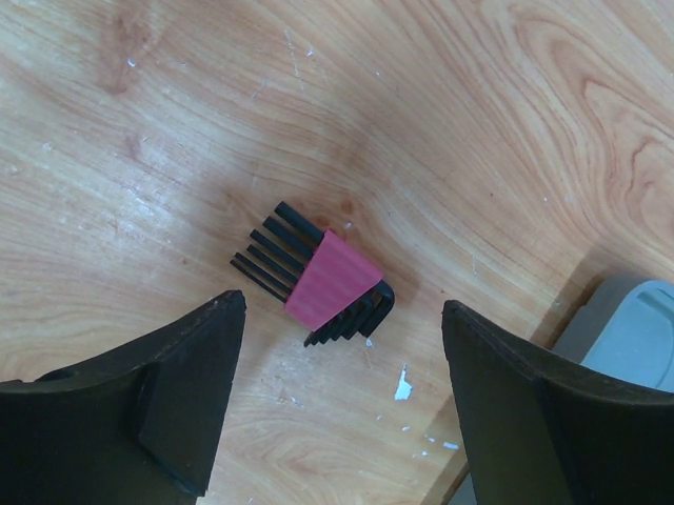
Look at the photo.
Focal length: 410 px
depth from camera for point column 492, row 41 about 15.4 cm
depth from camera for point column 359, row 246 about 16.3 cm
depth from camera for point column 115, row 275 about 14.9 cm
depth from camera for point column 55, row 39 about 12.9 cm
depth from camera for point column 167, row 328 about 10.7 cm
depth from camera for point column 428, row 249 about 16.9 cm
